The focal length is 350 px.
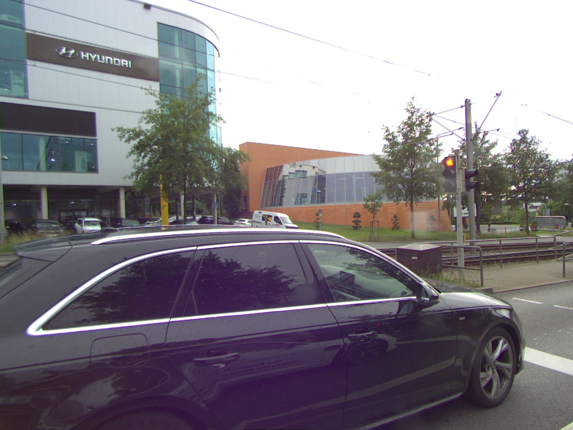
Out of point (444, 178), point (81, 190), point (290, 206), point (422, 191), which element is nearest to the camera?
point (444, 178)

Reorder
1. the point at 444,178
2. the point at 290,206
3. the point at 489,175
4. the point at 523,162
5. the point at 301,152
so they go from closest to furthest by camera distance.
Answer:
the point at 444,178
the point at 489,175
the point at 523,162
the point at 290,206
the point at 301,152

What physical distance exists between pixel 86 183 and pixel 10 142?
30.1 feet

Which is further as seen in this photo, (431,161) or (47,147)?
(431,161)

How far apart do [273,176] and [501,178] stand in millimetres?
37188

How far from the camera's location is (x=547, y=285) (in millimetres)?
8326

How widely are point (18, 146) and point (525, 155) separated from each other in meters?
57.9

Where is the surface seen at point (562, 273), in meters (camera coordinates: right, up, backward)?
(7.68, -1.58, -9.96)

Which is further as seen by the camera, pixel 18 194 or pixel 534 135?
pixel 534 135

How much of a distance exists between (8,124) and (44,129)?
2.37 metres

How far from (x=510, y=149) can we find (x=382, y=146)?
2266cm

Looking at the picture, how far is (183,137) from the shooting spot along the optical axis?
22.6 meters

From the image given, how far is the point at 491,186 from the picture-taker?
4132 centimetres

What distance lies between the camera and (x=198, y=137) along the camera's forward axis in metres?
23.2

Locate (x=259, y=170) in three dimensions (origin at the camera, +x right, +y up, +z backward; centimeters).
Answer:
(-506, 774, -6446)

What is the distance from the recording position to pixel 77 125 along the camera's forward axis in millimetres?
29863

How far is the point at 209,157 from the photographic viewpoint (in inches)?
995

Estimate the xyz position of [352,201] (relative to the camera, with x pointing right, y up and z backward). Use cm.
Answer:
(996, 192, -5347)

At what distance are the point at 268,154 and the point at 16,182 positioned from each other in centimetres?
4045

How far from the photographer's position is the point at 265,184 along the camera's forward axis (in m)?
65.2

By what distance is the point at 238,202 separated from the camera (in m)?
61.7

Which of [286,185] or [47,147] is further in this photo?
[286,185]

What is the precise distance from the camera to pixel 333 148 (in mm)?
76375
